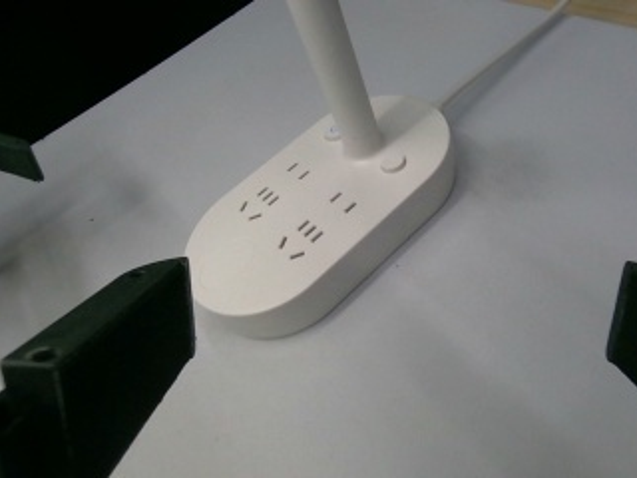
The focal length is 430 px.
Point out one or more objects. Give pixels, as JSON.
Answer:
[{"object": "white cable", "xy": [506, 50]}]

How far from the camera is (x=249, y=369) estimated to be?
0.770 feet

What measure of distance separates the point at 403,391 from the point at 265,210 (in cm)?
12.7

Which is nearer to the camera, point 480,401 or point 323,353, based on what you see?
point 480,401

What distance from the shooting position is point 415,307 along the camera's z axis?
22.0 cm

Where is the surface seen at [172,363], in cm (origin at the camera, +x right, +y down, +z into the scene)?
(-2.8, 2.4, 8.6)

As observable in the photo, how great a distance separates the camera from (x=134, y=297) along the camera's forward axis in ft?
0.253

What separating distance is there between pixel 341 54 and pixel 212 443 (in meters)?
0.200

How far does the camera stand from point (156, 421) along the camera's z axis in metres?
0.237

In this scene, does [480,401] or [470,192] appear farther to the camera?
[470,192]

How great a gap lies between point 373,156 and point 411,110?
44 millimetres

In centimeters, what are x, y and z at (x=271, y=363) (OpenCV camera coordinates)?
(-2.4, 6.6, 23.2)

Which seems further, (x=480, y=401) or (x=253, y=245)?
(x=253, y=245)

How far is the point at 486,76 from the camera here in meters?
0.306

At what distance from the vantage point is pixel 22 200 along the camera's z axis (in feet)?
1.407

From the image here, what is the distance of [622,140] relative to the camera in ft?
0.762

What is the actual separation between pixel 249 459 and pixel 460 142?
0.725 ft

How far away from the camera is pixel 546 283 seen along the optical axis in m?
0.202
